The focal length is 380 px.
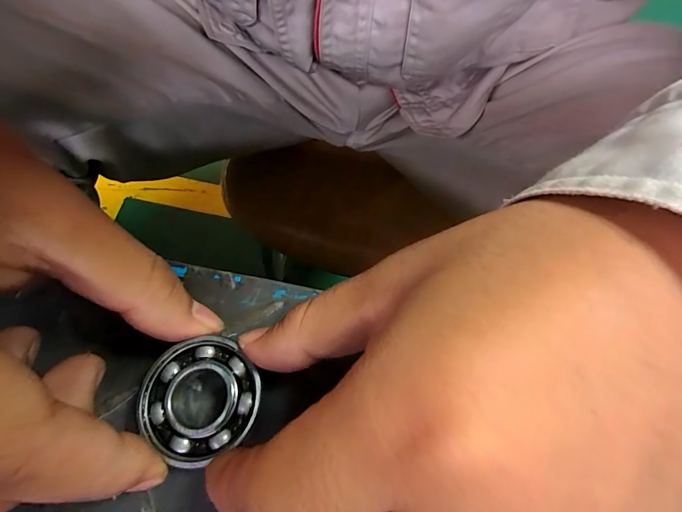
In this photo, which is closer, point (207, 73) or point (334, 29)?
point (334, 29)

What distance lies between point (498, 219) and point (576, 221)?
0.017 metres

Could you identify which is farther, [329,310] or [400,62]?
[400,62]

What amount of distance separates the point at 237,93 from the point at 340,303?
280 mm

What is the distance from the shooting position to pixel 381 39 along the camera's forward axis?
0.234 m

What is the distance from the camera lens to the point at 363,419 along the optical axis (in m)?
0.063

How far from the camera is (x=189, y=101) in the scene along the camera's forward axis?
0.298 meters

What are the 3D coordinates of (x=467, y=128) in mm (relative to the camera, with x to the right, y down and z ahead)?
(99, -100, 294)

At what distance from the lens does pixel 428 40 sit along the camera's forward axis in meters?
0.222

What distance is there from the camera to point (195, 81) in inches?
11.45

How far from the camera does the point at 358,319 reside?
3.99 inches

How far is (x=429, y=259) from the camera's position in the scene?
9.3cm

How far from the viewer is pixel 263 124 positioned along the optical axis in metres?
0.368

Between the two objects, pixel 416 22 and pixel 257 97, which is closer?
pixel 416 22

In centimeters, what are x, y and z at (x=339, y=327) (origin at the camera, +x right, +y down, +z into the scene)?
(0.0, 2.0, 10.5)

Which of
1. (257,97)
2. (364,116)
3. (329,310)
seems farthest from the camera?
(364,116)

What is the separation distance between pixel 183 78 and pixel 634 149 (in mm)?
291

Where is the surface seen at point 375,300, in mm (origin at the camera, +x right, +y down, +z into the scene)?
(9, 12, 99)

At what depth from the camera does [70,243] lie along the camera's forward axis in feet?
0.331

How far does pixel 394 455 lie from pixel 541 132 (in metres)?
0.259

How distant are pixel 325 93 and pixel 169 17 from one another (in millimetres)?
145

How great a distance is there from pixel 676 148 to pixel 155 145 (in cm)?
33.0

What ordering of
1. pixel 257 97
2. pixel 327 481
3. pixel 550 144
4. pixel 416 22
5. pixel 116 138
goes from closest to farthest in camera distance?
pixel 327 481, pixel 416 22, pixel 550 144, pixel 116 138, pixel 257 97
